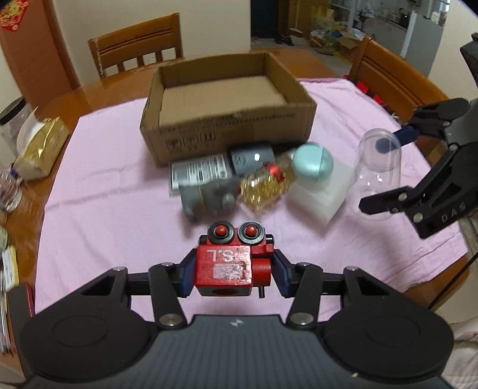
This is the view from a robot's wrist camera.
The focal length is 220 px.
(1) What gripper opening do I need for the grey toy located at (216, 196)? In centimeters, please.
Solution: I'd put it at 3.9cm.
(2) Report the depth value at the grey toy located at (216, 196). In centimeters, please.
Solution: It's 24.1cm away.
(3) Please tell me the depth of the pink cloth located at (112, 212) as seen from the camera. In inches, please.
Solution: Somewhere near 11.0in.
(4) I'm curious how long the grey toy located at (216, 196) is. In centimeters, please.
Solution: It comes to about 6.4cm.
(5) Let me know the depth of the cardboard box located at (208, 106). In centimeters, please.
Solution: Around 38.7cm.
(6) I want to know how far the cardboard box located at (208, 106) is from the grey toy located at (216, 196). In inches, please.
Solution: roughly 8.9in
